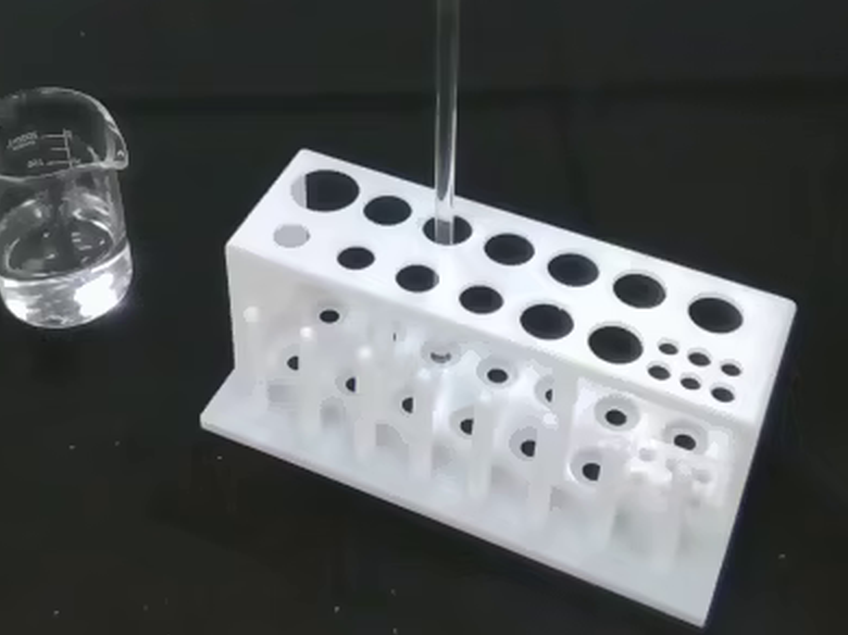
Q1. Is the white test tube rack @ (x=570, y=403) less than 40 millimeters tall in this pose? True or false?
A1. False.

